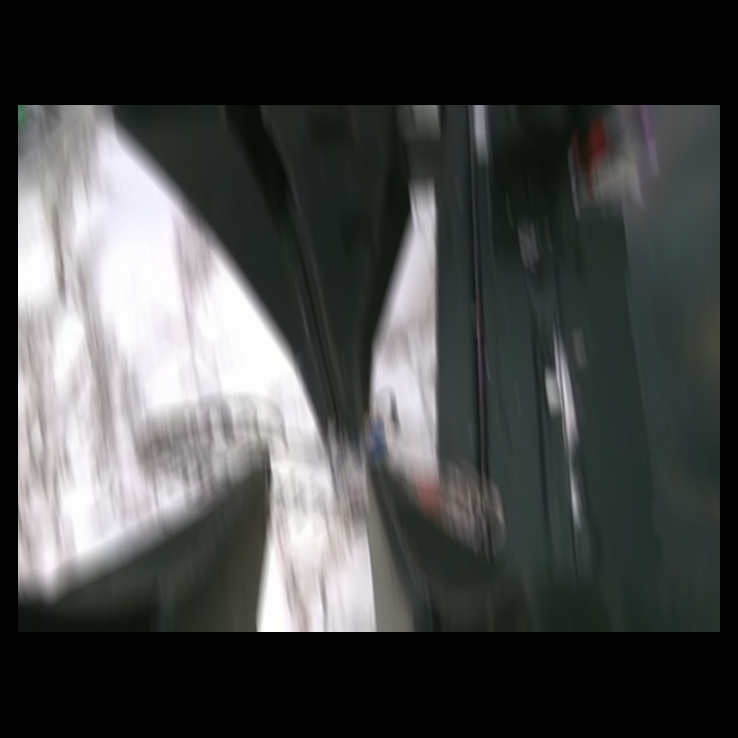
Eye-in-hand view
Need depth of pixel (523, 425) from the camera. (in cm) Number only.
44.8
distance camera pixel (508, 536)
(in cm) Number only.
41.6
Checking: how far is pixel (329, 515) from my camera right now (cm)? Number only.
41.1
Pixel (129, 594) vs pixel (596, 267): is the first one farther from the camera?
No
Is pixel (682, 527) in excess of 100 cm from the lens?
No
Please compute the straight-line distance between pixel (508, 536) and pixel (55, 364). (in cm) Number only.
36.6
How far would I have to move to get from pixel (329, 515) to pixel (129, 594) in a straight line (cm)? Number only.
35.9
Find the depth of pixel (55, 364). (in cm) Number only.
43.7
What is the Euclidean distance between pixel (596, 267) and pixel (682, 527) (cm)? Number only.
21.8
